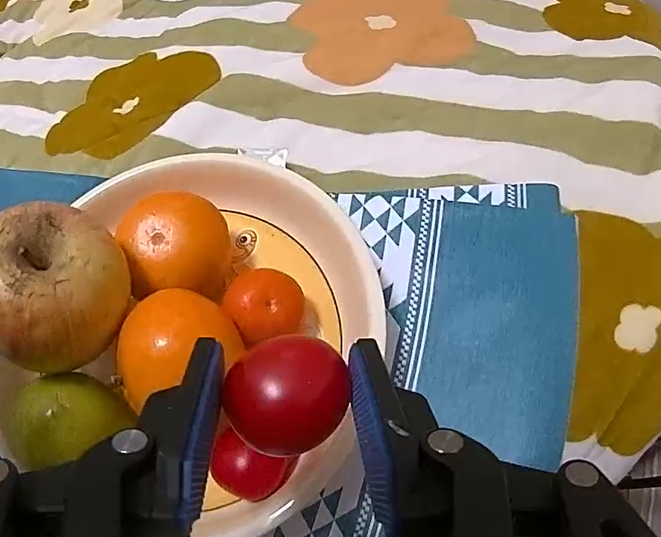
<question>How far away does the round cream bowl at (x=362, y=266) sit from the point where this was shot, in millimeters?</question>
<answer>Depth: 196 millimeters.</answer>
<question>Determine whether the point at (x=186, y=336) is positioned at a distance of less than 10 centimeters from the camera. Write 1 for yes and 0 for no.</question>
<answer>0</answer>
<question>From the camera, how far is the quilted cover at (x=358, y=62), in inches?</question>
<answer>About 23.7 inches from the camera.</answer>
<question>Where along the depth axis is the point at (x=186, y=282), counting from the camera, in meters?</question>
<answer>It's about 0.198 meters away.</answer>
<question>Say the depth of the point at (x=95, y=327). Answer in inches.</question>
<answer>Depth: 6.1 inches.</answer>
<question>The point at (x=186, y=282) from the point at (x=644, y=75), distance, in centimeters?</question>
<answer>roughly 62.4 centimeters</answer>
